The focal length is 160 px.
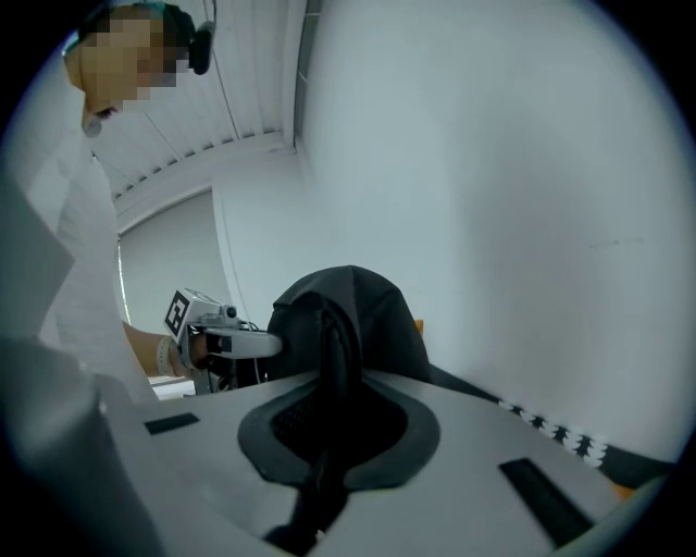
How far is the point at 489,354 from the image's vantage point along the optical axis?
1.054 feet

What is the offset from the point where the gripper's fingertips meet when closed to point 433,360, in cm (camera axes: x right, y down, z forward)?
(33.1, 25.6, 44.7)

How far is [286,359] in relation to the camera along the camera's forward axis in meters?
0.177

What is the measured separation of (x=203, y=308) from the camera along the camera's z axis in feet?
0.597

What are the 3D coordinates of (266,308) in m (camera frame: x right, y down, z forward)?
(-0.752, 0.257, 1.402)

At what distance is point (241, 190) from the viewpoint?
136.6 centimetres

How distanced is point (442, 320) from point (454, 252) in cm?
22.3

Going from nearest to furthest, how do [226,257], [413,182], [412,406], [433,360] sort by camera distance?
1. [412,406]
2. [413,182]
3. [433,360]
4. [226,257]

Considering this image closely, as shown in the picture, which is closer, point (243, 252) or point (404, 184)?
point (404, 184)

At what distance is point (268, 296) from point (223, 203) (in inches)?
41.43

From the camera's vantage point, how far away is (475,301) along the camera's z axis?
1.139 ft

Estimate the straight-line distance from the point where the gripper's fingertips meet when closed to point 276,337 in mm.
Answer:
106

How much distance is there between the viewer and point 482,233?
0.956 feet

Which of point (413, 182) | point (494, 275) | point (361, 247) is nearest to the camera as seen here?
point (494, 275)

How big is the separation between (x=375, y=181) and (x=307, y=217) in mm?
1078

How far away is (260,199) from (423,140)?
157.9 centimetres

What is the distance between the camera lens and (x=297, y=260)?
1.479 m

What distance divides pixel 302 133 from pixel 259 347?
2101 mm

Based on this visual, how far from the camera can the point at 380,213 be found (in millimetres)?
644

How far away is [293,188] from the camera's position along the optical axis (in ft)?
4.913

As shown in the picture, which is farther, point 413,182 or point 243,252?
point 243,252

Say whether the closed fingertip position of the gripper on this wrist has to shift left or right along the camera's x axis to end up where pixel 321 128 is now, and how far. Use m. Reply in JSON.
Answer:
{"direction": "left", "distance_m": 0.193}

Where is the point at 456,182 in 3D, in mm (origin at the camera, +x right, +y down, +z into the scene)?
(250, -229, 309)

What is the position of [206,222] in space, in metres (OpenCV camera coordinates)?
(-1.527, -0.620, 1.371)

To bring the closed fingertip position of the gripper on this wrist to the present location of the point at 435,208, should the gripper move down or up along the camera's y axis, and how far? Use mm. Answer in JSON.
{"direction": "up", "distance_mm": 248}

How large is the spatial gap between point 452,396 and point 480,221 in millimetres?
374

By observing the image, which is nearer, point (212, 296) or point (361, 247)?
point (361, 247)
